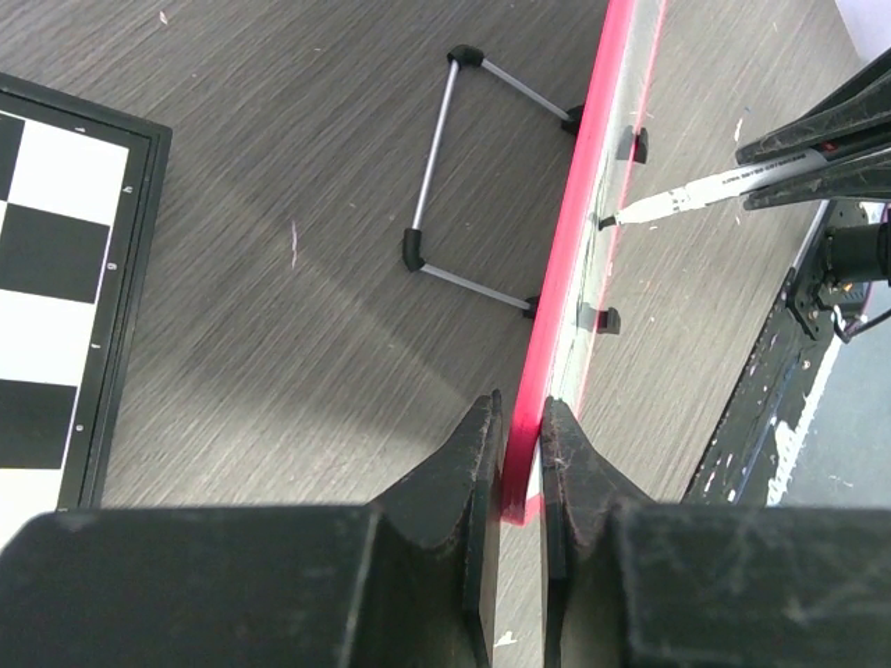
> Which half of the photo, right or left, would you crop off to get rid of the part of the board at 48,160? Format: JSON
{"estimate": "left"}
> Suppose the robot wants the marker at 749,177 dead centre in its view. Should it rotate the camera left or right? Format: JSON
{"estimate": "right"}
